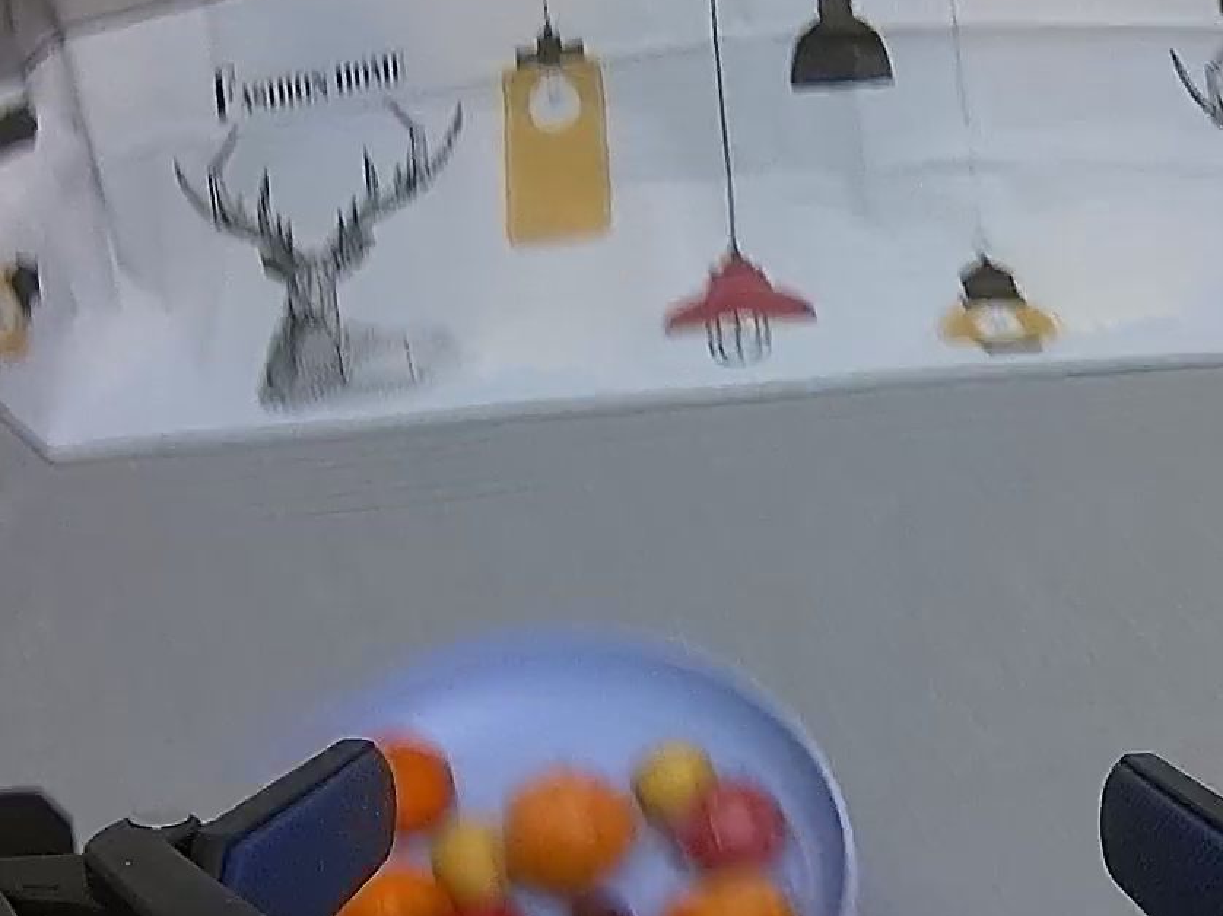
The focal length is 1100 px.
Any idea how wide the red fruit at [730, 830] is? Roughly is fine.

That'd be about 1 inch.

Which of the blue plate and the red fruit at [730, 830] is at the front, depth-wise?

It's the red fruit.

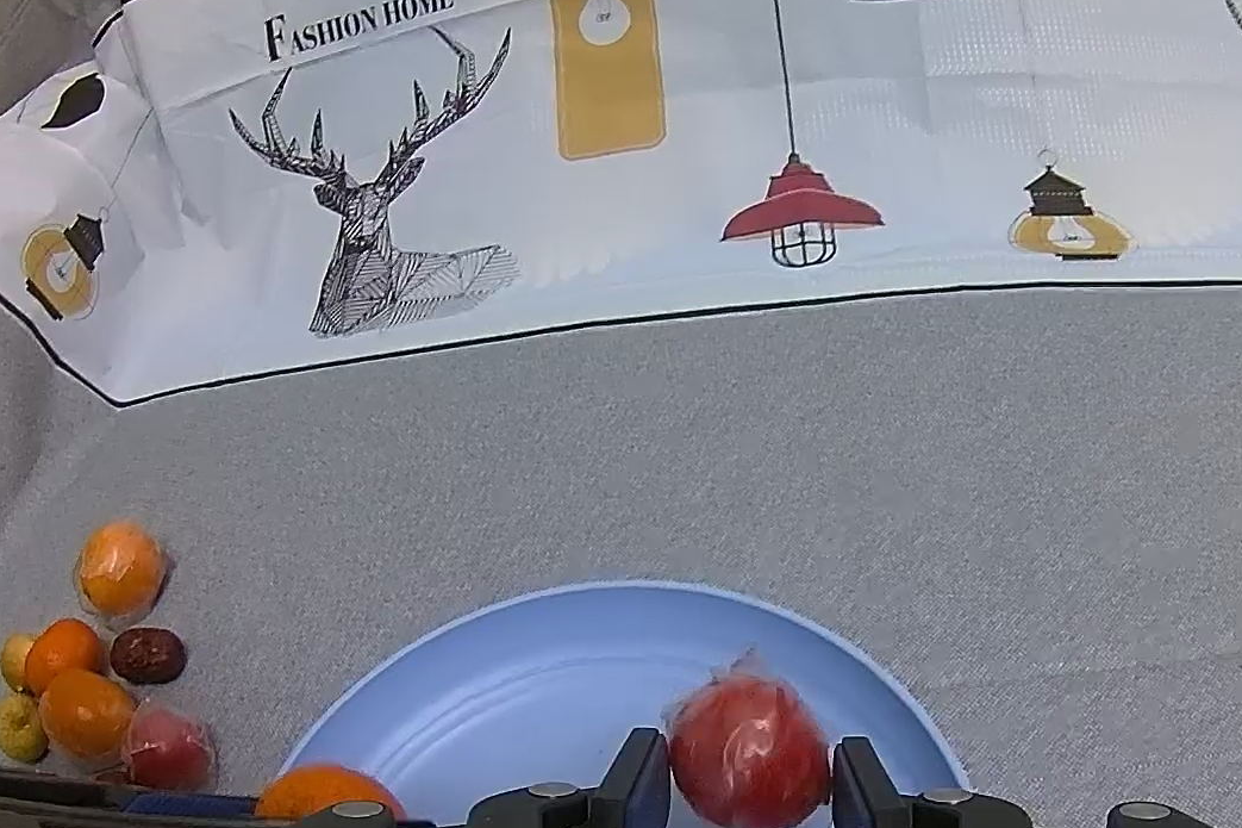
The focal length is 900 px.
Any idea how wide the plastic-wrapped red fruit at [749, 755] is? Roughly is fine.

That'd be about 1 inch.

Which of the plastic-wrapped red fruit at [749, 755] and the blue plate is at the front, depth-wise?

It's the plastic-wrapped red fruit.

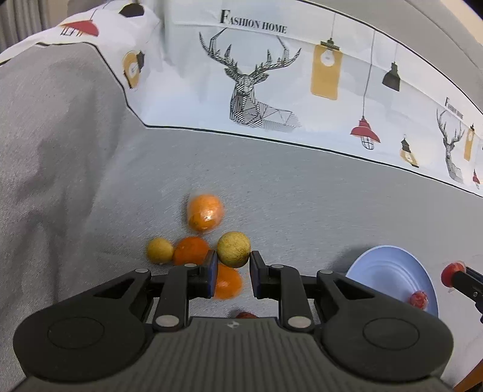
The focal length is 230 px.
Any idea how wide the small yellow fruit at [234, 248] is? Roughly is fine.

That'd be about 1 inch.

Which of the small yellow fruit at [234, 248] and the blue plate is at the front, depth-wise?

It's the small yellow fruit.

